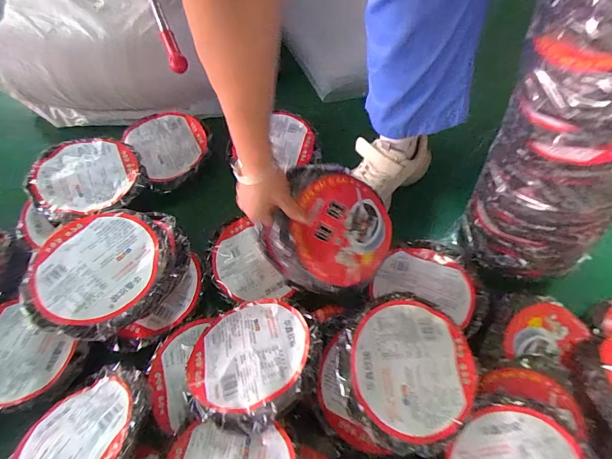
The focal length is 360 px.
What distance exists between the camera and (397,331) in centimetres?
43.4

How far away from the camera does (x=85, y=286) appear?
17.92 inches

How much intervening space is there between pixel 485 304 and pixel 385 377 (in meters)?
0.219

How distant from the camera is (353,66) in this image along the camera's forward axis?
1073mm

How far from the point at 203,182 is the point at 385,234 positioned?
1.179 ft

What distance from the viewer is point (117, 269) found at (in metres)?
0.469

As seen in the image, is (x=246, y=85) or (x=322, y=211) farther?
(x=322, y=211)

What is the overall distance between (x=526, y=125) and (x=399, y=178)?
0.758 ft

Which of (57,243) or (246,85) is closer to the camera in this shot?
(246,85)

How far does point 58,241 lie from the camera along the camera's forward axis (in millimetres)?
482

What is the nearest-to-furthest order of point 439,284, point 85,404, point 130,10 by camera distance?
point 85,404
point 439,284
point 130,10

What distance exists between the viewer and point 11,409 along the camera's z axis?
1.490ft

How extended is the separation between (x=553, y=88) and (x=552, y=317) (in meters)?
0.331

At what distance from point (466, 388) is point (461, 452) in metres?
0.073

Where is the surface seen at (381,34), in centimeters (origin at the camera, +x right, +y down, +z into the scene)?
(8.9, -23.1, 42.9)

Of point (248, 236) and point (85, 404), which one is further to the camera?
point (248, 236)

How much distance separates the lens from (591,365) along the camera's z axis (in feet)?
1.542

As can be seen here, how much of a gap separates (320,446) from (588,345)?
399mm

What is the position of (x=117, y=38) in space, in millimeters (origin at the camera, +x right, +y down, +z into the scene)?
(-344, -349, 663)

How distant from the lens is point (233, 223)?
23.75 inches

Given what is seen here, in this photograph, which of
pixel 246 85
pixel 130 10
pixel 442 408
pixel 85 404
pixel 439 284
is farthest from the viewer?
pixel 130 10

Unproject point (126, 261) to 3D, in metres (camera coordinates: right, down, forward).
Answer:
(-0.237, 0.043, 0.477)

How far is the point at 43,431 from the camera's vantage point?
0.447 meters
